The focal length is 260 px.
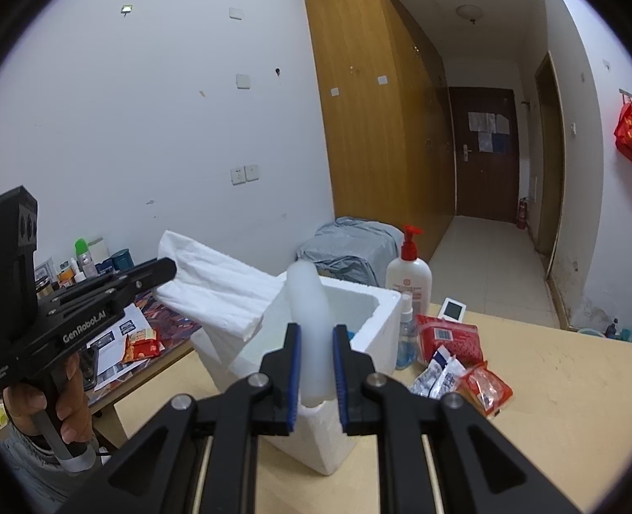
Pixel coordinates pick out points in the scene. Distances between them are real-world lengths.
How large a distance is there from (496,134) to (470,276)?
245.4 centimetres

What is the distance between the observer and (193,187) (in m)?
1.032

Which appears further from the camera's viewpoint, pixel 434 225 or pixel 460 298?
pixel 434 225

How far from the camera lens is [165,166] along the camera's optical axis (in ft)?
2.956

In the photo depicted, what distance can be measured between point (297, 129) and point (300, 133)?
3.2 centimetres

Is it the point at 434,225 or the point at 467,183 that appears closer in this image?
the point at 434,225

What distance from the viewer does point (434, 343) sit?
327 mm

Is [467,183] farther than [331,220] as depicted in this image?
Yes

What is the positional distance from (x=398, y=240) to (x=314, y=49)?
1.543m

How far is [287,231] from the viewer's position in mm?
1555

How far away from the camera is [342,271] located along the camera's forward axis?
4.663 ft

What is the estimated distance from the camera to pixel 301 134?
1.521 metres

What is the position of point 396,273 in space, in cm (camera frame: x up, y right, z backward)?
(-2.6, 13.1, -40.0)

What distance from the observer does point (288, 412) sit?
6.6cm

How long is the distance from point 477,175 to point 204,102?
12.105 ft

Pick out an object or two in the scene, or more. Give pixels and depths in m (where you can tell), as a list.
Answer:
- pale wooden worktop (564,398)
- orange-red snack packet (483,389): 0.258 m
- tissue (220,282): 0.176 m
- open white foam box (383,312): 0.251 m
- grey-blue cloth (349,244): 1.528 m
- blue-and-white sachet (437,371): 0.307 m

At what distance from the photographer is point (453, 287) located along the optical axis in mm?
1833

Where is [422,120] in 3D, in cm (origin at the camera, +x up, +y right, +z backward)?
(108.4, 83.4, -167.9)
